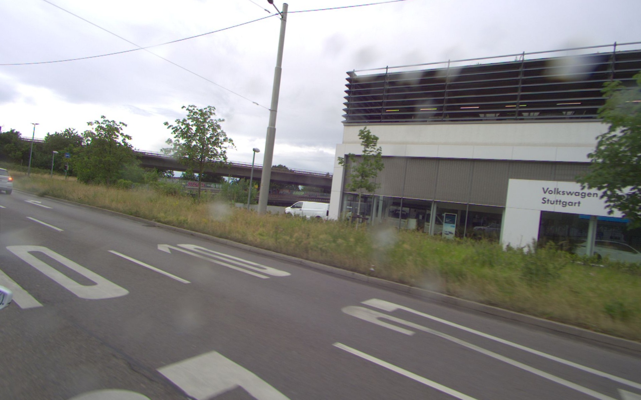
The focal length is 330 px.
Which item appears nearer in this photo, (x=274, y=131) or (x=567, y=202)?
(x=274, y=131)

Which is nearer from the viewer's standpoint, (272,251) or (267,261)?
(267,261)

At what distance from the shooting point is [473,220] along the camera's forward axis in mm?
42182

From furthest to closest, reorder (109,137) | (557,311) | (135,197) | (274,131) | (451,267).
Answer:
(109,137) > (135,197) > (274,131) > (451,267) > (557,311)

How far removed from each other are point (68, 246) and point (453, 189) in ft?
72.7

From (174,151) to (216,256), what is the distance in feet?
41.3

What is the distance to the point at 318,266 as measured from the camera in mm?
8474

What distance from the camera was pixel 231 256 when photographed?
8.69 meters

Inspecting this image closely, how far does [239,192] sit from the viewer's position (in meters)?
35.3

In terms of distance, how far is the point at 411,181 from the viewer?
2488cm

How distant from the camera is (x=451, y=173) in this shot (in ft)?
77.3

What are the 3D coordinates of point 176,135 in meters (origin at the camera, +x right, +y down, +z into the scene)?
(-8.52, -4.15, 19.33)

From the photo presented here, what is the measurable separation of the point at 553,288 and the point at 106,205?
753 inches

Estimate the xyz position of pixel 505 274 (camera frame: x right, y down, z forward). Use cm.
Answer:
(436, 150, 780)

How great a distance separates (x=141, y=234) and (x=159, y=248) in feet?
8.01

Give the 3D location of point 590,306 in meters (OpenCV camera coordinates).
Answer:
(5.21, 1.82, 6.38)

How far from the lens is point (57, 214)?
13048mm

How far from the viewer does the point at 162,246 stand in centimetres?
885

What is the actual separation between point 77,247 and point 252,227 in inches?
228

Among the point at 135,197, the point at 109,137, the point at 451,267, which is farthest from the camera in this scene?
the point at 109,137

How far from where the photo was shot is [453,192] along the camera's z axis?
76.9 feet

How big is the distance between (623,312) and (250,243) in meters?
8.88
